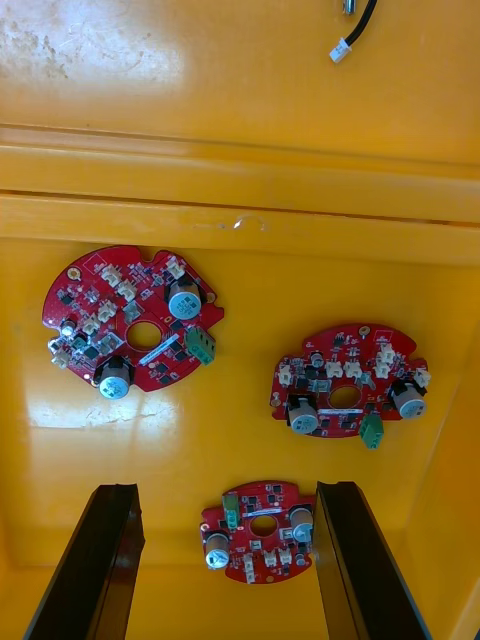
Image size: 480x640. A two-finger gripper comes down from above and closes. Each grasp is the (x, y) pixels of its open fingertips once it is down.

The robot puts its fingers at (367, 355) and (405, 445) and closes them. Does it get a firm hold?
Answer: No

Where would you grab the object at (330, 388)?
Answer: [[291, 329], [434, 353]]

